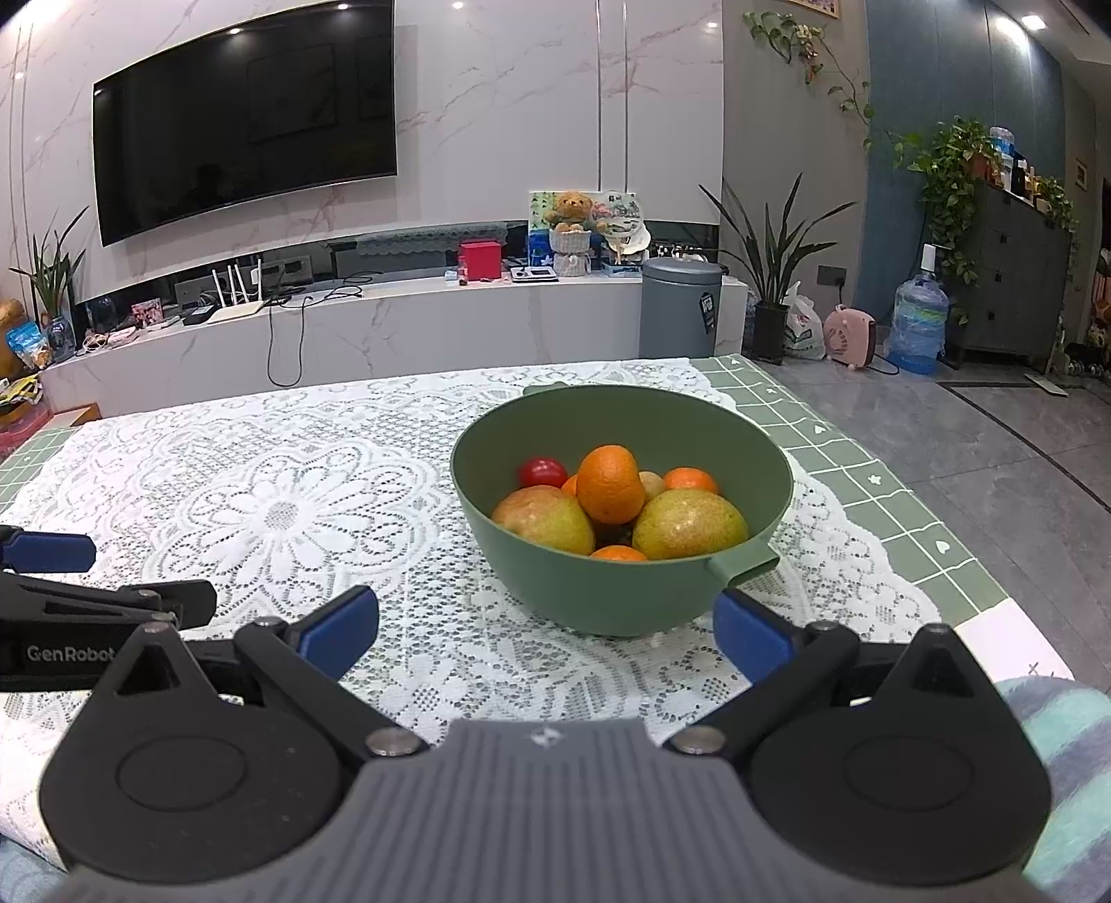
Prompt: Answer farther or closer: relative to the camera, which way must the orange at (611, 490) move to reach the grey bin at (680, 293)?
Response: farther

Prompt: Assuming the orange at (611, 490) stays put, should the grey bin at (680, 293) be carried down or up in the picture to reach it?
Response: down

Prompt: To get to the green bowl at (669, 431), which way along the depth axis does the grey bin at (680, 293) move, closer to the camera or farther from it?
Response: closer

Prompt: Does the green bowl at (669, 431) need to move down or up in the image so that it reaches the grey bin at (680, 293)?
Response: up

